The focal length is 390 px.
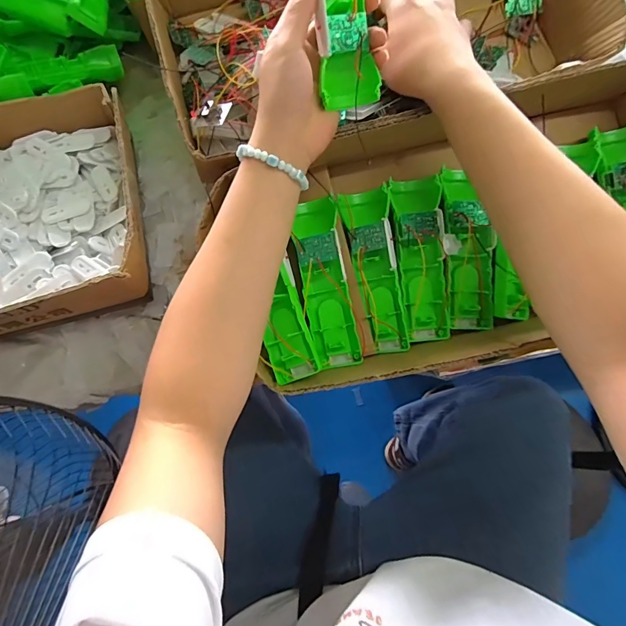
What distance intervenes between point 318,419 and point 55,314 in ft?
2.779

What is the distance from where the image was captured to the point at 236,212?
29.3 cm

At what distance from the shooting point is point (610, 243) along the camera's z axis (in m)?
0.260

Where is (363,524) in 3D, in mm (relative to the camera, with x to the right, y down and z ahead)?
(57, 256, 518)

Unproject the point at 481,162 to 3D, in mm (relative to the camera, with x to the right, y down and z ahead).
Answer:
(125, -117, 304)

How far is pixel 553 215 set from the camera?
0.276 metres

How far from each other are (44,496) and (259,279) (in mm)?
253

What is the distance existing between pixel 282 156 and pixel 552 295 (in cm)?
21.7

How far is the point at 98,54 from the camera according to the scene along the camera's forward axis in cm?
41.7

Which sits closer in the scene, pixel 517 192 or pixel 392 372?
pixel 517 192

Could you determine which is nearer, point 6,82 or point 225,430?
point 225,430

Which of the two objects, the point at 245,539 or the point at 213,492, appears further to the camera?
the point at 245,539

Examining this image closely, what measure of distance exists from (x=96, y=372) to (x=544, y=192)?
0.410m

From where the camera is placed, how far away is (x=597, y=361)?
10.67 inches

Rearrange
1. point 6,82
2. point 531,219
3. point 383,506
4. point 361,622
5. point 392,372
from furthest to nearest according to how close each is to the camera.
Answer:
point 383,506, point 6,82, point 392,372, point 531,219, point 361,622

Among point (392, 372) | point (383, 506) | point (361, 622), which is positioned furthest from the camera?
point (383, 506)

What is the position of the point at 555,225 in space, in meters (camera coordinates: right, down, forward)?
(0.159, -0.060, 0.276)

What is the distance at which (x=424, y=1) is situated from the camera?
322 mm

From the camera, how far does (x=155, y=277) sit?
15.04 inches

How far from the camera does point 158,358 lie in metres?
0.286

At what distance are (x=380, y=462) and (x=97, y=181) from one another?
3.184ft

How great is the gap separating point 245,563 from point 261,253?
1.180 feet

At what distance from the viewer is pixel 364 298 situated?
0.398 metres
